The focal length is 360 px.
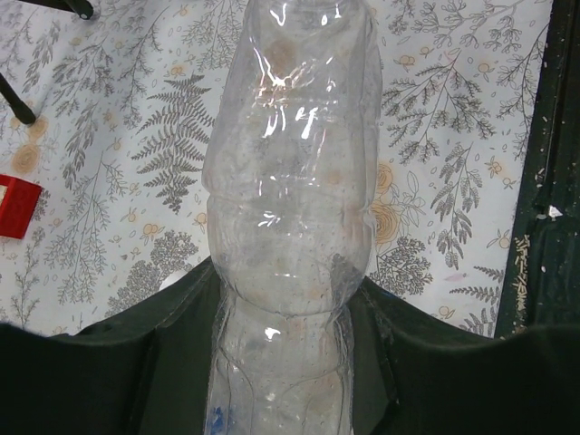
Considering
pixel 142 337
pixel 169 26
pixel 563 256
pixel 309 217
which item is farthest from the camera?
pixel 169 26

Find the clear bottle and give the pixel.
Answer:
[290, 227]

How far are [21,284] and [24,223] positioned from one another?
67 millimetres

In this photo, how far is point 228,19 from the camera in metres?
0.396

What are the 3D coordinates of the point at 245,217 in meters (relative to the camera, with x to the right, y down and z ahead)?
(-0.013, -0.001, 0.125)

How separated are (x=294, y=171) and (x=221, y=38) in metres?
0.331

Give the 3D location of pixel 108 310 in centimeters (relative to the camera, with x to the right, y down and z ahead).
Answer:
(-17.4, 8.9, 35.2)

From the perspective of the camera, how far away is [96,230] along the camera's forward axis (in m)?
0.376

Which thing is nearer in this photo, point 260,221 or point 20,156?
point 260,221

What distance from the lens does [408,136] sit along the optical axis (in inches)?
12.57

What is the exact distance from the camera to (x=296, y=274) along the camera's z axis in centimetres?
12.3

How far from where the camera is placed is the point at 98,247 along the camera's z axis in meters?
0.371

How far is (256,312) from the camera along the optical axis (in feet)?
0.411

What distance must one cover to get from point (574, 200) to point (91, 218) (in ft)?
1.481

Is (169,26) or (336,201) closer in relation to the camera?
(336,201)

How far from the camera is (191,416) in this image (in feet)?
0.305

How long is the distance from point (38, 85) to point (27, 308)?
0.276m

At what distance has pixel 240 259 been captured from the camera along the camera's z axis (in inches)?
4.92
